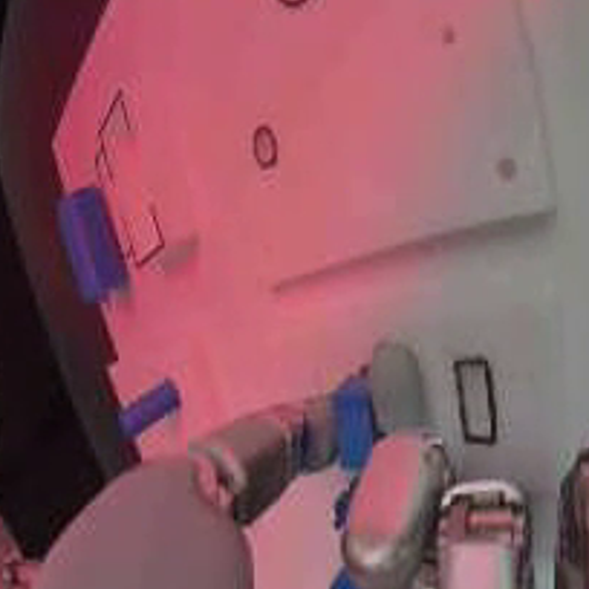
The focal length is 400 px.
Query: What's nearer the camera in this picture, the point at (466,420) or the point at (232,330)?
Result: The point at (466,420)
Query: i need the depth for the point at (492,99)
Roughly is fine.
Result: Approx. 91 mm
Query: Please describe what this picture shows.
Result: A metallic robotic hand holds a small blue object above a pale surface with black outlines, while two purple-blue pieces lie to the left under pinkish-red light.
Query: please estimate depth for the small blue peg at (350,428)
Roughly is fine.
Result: Approx. 126 mm
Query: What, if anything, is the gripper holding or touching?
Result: A small blue object
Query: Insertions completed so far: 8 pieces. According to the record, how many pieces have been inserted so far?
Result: 8 pieces
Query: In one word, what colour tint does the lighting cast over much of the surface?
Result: Pink
